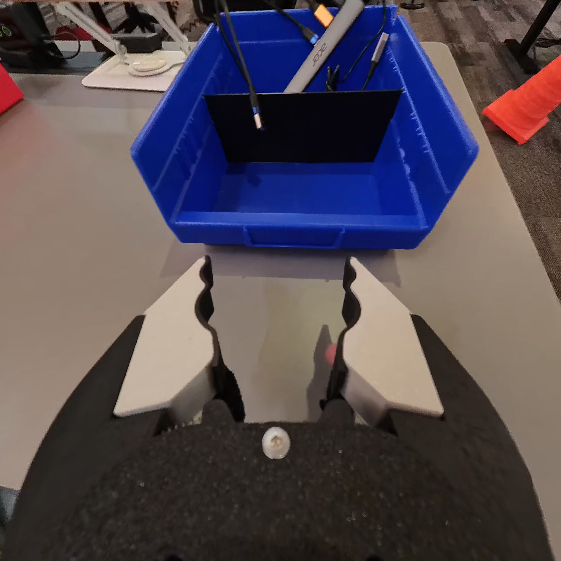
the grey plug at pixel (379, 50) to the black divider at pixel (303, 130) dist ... 0.142 m
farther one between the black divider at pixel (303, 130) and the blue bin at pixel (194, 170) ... The black divider
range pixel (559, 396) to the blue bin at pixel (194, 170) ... 0.332 m
